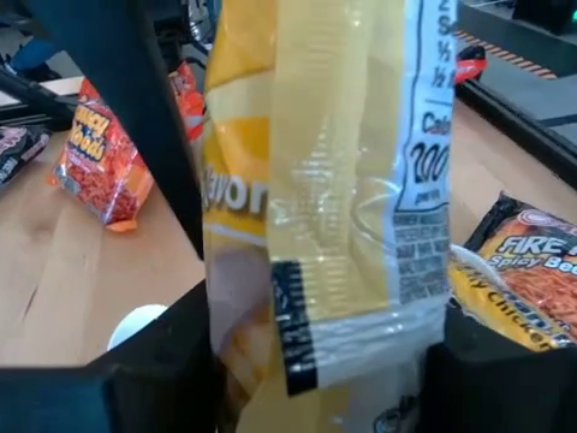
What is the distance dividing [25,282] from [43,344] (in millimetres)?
74

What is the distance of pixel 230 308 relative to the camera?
6.3 cm

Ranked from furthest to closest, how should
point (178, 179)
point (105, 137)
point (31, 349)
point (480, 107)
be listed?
1. point (480, 107)
2. point (105, 137)
3. point (31, 349)
4. point (178, 179)

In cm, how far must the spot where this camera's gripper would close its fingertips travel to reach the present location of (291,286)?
5.8

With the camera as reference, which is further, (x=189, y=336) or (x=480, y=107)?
(x=480, y=107)

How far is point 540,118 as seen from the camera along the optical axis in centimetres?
202.3

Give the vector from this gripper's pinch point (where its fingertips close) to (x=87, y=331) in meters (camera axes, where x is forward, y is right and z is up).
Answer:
(0.167, -0.149, -0.067)

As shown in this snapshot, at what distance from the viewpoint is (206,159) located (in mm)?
62

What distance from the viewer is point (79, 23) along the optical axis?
0.243 feet

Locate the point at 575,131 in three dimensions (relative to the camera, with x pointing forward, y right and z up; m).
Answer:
(1.908, 1.302, 0.387)

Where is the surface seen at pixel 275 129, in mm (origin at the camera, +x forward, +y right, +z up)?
(53, -2, 12)

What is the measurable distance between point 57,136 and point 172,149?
49.2cm

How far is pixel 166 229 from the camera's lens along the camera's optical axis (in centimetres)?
35.6

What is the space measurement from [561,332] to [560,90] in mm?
2526

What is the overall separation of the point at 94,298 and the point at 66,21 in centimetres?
27.3

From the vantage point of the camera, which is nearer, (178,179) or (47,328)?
(178,179)

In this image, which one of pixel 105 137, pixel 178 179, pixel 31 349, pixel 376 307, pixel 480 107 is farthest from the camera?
pixel 480 107

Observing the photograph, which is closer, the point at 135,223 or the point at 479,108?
the point at 135,223

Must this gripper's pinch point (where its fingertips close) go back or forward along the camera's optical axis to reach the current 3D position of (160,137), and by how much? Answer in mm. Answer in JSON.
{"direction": "back", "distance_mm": 20}

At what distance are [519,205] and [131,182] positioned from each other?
31.9cm

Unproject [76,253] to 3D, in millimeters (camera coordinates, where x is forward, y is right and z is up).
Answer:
(336, -192, -33)

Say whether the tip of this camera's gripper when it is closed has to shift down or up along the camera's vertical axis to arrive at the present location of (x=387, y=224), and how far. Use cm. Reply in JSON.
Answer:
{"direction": "up", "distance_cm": 1.8}

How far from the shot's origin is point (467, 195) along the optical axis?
0.374m

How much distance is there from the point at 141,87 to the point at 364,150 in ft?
0.183

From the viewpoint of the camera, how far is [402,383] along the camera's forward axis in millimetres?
63

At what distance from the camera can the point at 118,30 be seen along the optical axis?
7.7 centimetres

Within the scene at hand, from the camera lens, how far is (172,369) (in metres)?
0.052
